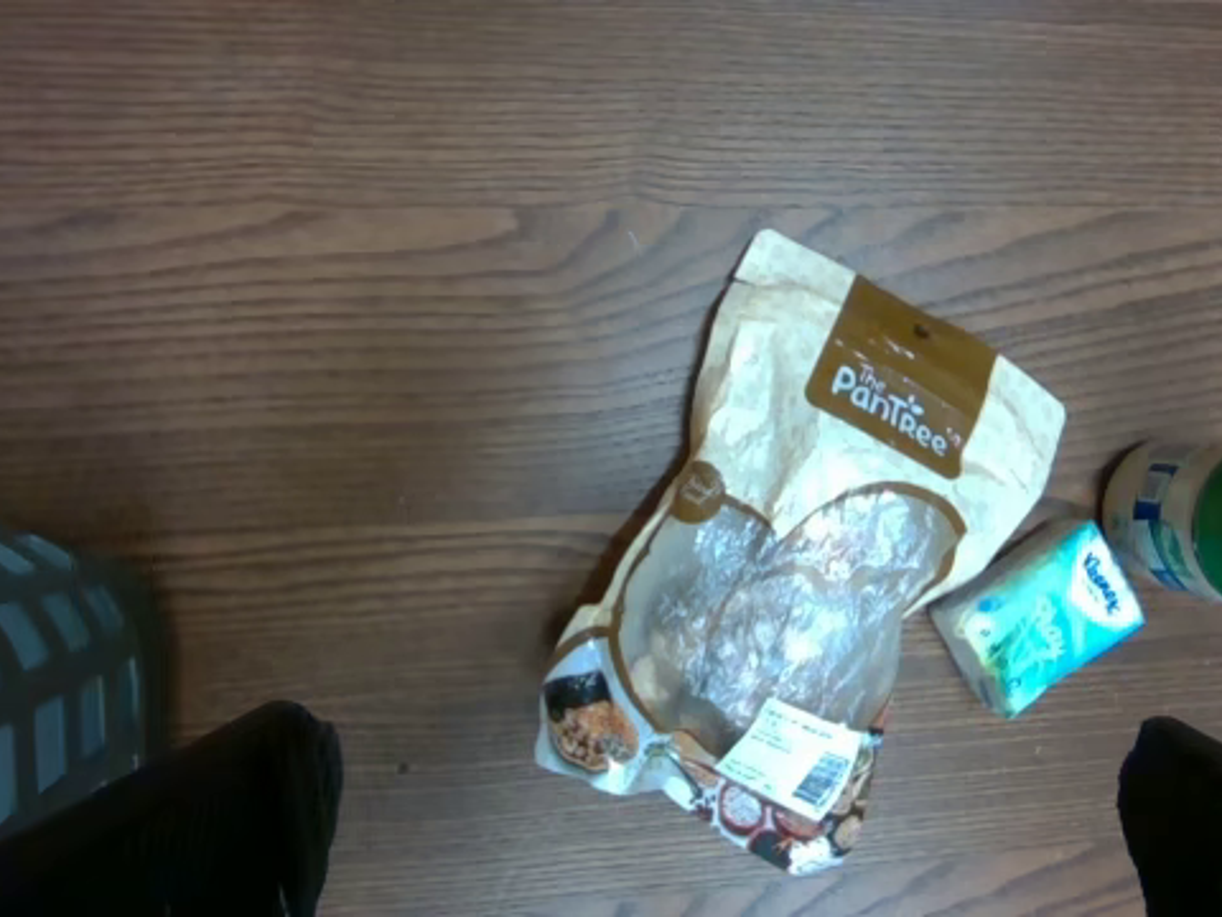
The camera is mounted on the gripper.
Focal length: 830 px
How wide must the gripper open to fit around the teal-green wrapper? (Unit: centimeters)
5.2 cm
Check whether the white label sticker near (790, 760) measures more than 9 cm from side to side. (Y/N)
N
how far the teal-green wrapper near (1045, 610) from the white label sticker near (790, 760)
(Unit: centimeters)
11.9 cm
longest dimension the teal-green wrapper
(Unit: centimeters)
7.6 cm
